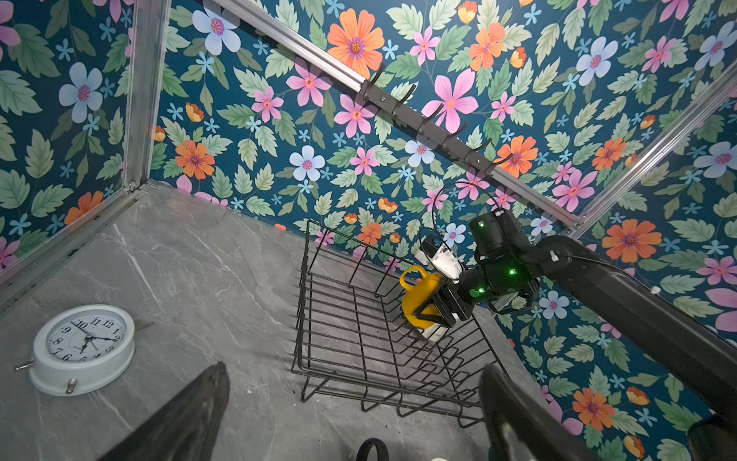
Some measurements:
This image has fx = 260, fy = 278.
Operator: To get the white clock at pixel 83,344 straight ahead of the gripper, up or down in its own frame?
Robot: down
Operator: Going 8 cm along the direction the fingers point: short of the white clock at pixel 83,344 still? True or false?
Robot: true
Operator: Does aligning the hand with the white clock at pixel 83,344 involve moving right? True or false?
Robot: false
